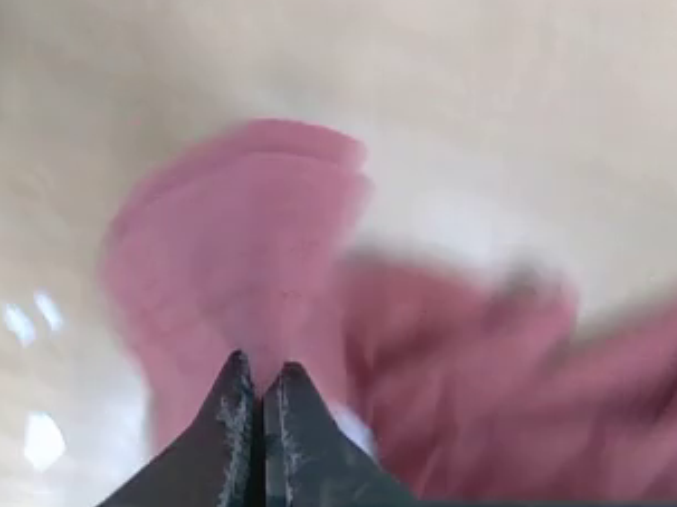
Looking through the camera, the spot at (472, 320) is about 314 mm away.
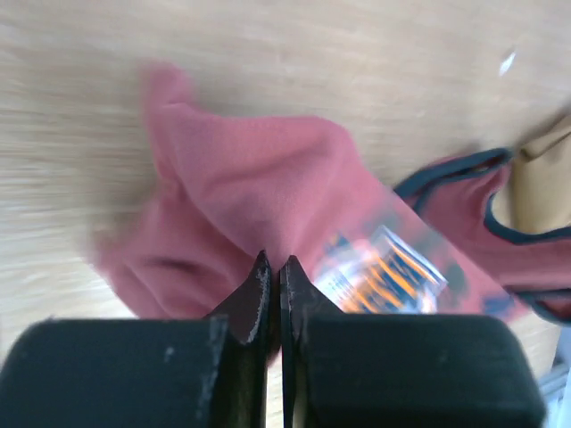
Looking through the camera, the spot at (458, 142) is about 390 mm away.
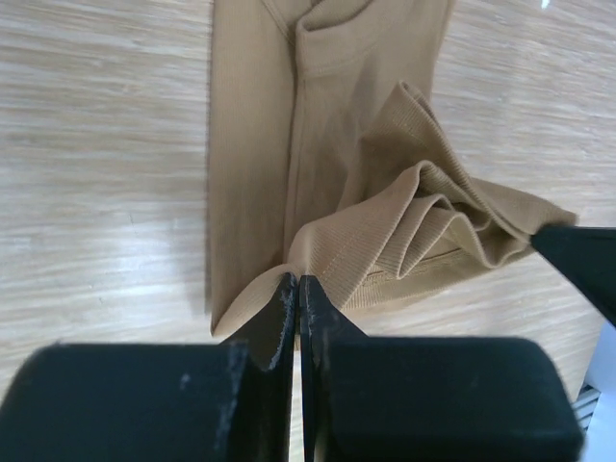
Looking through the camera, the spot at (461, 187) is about 185 mm away.
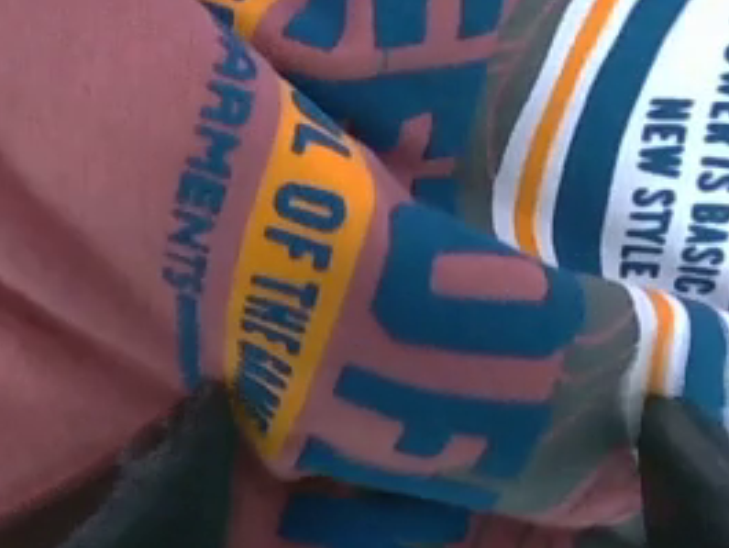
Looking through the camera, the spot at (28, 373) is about 139 mm away.
